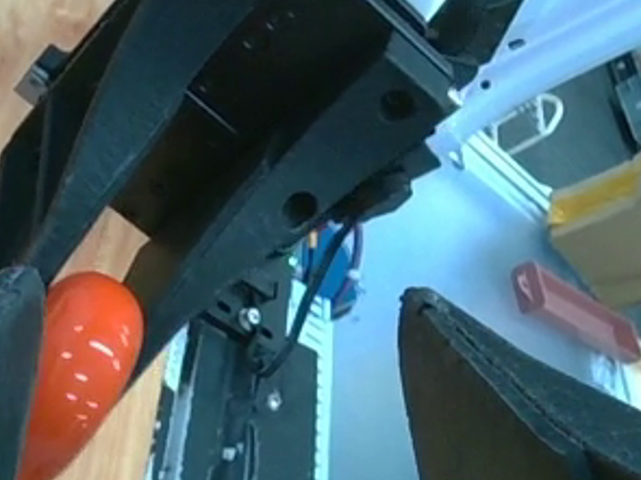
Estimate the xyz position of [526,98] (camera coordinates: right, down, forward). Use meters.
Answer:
(0.112, -0.078, 0.479)

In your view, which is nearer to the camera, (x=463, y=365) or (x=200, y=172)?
(x=463, y=365)

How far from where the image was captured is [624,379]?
929 millimetres

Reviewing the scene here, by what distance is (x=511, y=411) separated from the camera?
0.300 feet

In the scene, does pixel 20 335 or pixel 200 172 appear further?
pixel 200 172

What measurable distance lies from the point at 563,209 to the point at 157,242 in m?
0.81

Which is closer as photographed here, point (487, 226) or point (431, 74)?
point (431, 74)

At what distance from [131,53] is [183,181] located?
2.21 inches

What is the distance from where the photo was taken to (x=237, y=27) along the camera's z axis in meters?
0.20

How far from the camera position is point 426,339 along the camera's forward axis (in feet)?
0.42

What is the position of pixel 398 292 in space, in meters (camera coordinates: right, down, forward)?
(0.060, 0.040, 0.688)

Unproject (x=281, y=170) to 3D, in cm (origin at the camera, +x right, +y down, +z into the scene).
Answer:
(-0.9, -1.6, 19.4)

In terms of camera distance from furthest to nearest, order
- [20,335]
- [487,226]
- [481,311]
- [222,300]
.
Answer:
1. [487,226]
2. [481,311]
3. [222,300]
4. [20,335]

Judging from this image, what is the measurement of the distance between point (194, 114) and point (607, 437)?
6.04 inches

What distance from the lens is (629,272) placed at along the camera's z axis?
0.94 metres

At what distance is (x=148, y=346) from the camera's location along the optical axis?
192 mm

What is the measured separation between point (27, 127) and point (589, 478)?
18.7 centimetres

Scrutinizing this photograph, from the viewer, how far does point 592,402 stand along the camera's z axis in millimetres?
95

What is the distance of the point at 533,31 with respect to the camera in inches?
17.71

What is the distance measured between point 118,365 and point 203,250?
0.121 feet

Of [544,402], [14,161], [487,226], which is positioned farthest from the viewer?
[487,226]

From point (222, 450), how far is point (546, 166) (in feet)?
9.80

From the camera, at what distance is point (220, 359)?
1.652ft
